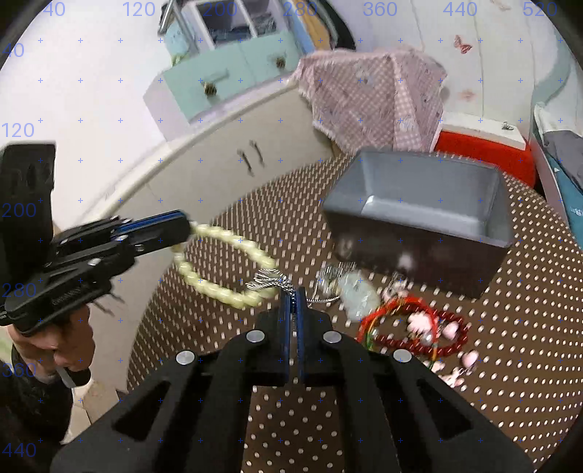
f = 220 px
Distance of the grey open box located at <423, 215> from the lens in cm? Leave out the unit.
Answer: 20.9
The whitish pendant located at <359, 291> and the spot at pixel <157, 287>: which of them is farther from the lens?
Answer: spot at pixel <157, 287>
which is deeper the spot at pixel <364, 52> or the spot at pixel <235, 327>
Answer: spot at pixel <364, 52>
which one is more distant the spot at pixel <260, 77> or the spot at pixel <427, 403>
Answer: spot at pixel <260, 77>
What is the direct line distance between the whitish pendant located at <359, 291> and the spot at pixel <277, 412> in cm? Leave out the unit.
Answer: 12.2
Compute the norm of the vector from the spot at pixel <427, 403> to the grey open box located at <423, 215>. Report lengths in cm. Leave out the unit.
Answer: 20.4
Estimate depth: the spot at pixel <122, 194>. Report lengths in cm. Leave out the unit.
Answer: 54.8
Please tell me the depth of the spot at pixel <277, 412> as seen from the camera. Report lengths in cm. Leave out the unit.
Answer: 13.4
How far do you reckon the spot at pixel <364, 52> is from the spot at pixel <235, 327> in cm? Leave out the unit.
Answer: 125.8
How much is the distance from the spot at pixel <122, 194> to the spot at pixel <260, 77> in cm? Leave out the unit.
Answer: 76.0
